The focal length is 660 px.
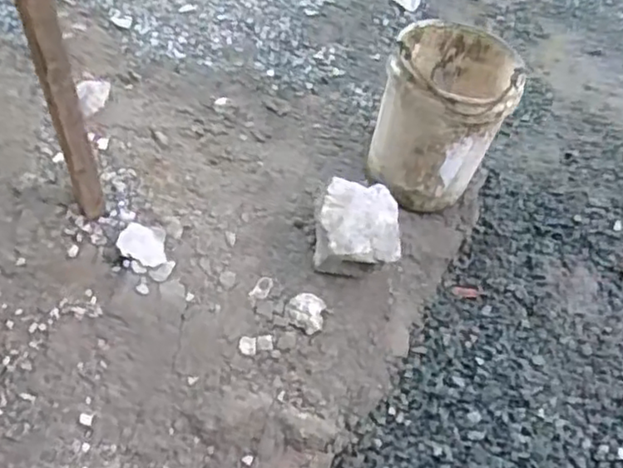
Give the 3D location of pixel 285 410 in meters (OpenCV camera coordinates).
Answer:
(-0.053, 0.361, 1.349)

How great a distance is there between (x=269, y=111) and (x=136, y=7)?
0.492 meters

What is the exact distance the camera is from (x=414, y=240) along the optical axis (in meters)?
1.607

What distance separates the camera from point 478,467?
1301 mm

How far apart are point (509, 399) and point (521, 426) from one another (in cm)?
6.4

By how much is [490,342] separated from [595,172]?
585 mm

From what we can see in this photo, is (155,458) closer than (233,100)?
Yes

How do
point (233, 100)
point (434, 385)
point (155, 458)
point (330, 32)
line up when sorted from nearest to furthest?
1. point (155, 458)
2. point (434, 385)
3. point (233, 100)
4. point (330, 32)

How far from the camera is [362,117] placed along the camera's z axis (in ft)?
5.759

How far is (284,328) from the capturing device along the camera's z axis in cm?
138.9

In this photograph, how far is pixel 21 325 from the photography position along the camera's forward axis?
1.283m

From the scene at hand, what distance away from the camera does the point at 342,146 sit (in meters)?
1.691

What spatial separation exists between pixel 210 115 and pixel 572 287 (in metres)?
0.967

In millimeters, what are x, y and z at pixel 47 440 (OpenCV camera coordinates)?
(-490, 383, 1224)

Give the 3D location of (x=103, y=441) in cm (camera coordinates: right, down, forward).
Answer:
(-39.4, 39.3, 124.7)

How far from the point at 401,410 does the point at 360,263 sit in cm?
32.7

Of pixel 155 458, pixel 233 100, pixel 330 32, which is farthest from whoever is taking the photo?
pixel 330 32

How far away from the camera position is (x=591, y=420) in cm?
137.5

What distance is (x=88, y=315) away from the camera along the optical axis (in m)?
1.300

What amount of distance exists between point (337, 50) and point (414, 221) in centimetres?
59.9

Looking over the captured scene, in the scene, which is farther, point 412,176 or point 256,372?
point 412,176

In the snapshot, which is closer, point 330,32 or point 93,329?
point 93,329

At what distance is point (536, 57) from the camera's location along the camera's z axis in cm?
207.3
